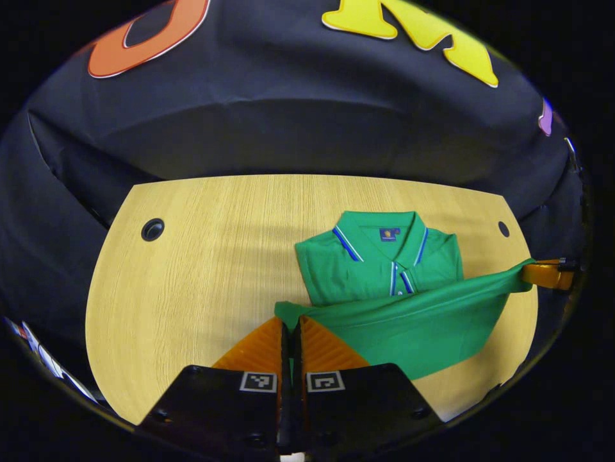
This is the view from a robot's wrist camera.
Operator: Quick one: depth of the green shirt at (391, 292)?
Robot: 257 millimetres.
Operator: Length of the straight line joining the worktop at (206, 269) and the green shirt at (391, 292)?
Robot: 266 millimetres.
Operator: Need depth of the surface at (192, 344) from the camera.
Robot: 201 millimetres.
Operator: Which is closer to where the photo was taken from, the surface at (200, 321) or the worktop at (206, 269)?
Robot: The surface at (200, 321).
